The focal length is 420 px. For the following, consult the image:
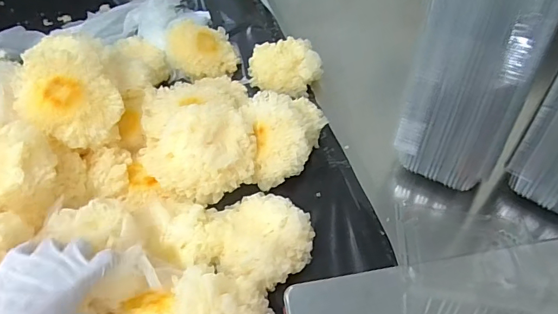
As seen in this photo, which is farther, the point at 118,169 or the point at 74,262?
the point at 118,169

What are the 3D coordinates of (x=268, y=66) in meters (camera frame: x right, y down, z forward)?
(-0.018, -0.155, 0.726)

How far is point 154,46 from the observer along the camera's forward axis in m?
0.78

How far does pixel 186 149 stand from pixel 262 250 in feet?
0.54

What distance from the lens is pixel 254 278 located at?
483mm

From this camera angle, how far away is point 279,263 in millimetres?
497

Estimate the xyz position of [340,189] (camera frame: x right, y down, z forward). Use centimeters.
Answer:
(8.7, 4.7, 60.1)

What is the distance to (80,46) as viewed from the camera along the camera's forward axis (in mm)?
602

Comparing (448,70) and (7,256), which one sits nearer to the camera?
(7,256)

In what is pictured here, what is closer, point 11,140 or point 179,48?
point 11,140

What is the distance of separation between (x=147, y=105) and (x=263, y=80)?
205 mm

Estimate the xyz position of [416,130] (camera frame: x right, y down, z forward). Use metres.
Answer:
(0.180, -0.034, 0.554)

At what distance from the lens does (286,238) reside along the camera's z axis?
518 millimetres

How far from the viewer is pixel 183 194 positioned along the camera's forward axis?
0.57 meters

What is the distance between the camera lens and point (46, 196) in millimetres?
504

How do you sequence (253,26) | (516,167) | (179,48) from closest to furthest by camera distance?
(516,167) < (179,48) < (253,26)

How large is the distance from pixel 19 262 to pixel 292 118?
14.13 inches

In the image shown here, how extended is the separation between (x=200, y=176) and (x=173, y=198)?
0.05m

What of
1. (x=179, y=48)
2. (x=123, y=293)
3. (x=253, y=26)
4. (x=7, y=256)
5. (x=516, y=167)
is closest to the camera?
(x=7, y=256)

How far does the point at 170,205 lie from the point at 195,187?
40 millimetres

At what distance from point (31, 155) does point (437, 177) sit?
509 mm

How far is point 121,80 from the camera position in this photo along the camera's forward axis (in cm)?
64.6

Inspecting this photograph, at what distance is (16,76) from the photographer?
0.55m
